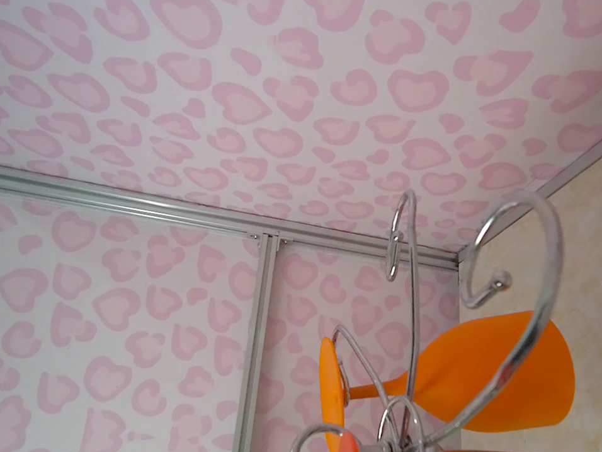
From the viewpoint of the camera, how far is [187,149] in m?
0.711

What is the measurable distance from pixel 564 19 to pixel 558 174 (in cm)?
25.6

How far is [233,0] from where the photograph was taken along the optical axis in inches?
18.69

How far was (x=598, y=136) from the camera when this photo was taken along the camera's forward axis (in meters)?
0.519

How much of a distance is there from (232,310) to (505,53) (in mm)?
598

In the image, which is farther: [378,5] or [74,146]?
[74,146]

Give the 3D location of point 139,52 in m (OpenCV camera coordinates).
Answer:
(-0.182, -0.185, 0.559)

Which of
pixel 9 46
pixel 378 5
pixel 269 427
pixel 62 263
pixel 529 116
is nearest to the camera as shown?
pixel 378 5

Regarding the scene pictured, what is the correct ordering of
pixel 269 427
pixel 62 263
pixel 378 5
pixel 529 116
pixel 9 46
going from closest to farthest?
pixel 378 5, pixel 529 116, pixel 9 46, pixel 269 427, pixel 62 263

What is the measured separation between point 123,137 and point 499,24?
0.548 metres

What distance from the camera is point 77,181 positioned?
0.839 metres

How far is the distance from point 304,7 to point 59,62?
330mm

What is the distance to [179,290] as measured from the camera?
818 millimetres

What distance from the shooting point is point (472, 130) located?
1.834 ft

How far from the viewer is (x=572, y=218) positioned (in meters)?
0.524

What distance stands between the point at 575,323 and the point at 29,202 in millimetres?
907

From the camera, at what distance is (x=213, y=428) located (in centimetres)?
73.5

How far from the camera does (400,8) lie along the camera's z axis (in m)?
0.438

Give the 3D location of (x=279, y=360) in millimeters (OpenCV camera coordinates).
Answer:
(-35, 243, 791)

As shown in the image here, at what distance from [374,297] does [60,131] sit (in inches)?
23.51

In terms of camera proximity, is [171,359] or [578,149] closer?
[578,149]

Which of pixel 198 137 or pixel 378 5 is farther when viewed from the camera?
pixel 198 137

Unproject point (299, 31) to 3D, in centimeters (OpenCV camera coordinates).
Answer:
(0.4, -19.1, 48.8)
